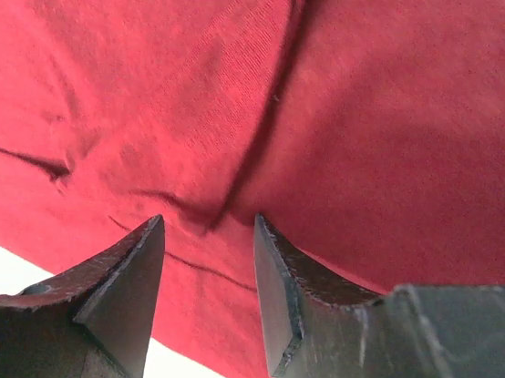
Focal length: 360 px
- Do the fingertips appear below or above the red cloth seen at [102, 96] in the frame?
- below
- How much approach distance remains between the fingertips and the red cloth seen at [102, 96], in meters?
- 0.061 meters
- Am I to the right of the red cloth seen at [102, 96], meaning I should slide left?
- yep
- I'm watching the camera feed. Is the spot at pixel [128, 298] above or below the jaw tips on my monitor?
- below
